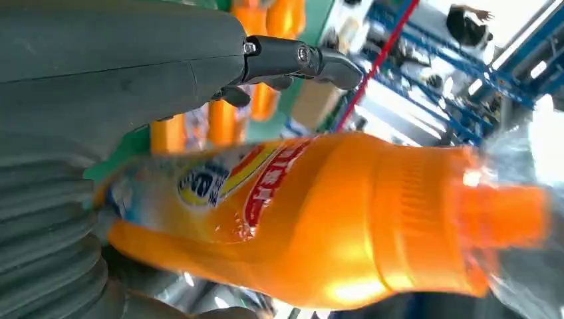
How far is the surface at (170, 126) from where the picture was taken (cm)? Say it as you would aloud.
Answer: thirty-seven centimetres
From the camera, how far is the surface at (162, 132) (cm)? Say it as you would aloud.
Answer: thirty-seven centimetres
